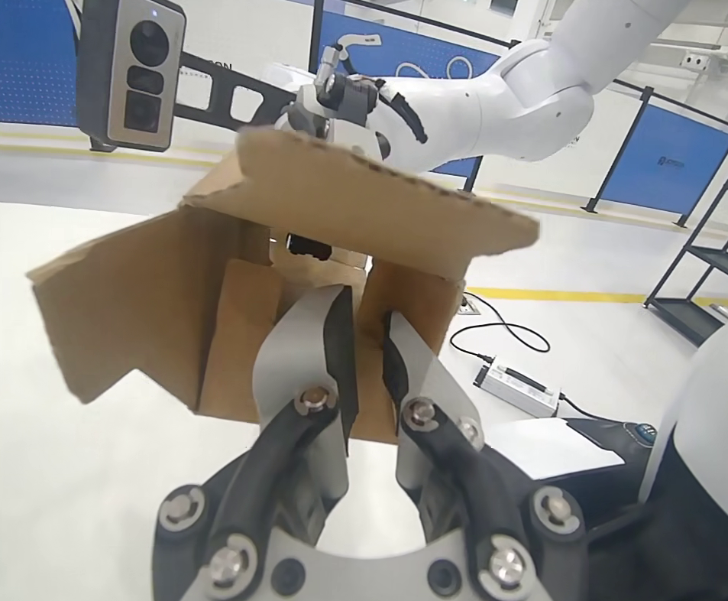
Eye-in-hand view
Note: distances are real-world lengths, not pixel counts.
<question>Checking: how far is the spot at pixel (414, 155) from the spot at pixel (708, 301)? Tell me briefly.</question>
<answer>Just about 2796 millimeters.</answer>
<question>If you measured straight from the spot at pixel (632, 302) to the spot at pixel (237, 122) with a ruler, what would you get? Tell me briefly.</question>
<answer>They're about 2497 millimeters apart.</answer>
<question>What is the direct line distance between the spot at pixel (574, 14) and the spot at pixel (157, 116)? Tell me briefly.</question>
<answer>That's roughly 427 millimeters.</answer>
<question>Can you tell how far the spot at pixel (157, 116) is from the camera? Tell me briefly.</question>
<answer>181 millimeters, roughly.</answer>
